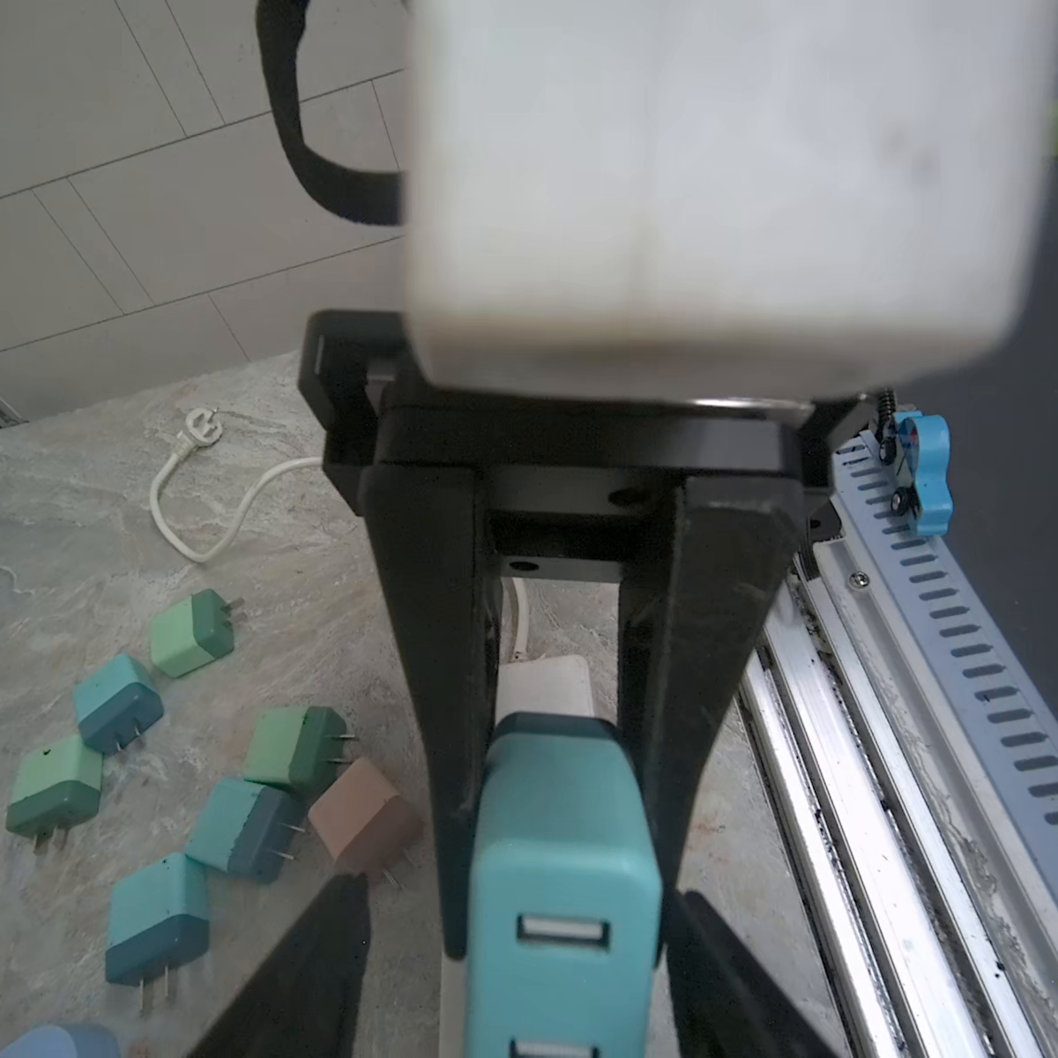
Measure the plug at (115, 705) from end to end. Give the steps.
Real size ~ 5.0 cm
Edges: (92, 675), (138, 736)
Size in the image = sqrt((138 - 92)**2 + (736 - 675)**2) = 76 px
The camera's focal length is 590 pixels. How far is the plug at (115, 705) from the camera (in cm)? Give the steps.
Depth = focal length * real size / size in the image = 590 * 5.0 / 76 = 38.8 cm
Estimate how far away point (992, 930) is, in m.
0.243
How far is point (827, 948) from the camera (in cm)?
25.7
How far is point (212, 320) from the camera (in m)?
0.659
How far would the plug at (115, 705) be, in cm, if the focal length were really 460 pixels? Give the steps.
Depth = focal length * real size / size in the image = 460 * 5.0 / 76 = 30.3 cm
